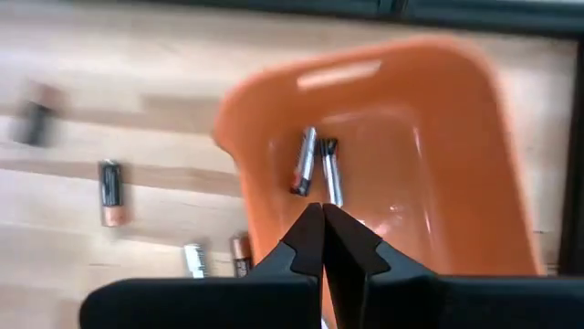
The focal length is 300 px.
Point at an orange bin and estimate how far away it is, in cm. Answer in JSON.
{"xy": [400, 97], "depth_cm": 20.7}
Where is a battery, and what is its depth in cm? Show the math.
Pixel: (303, 172)
Opposite edges: (298, 195), (313, 127)
Apparent size = √((313 − 298)² + (195 − 127)²) = 70 px
Real size ≈ 5.0 cm
Depth = focal length × real size ÷ apparent size = 300 × 5.0 ÷ 70 = 21.4 cm
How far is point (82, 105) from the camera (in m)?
0.234
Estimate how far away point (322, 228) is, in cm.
8.3
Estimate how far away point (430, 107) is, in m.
0.198
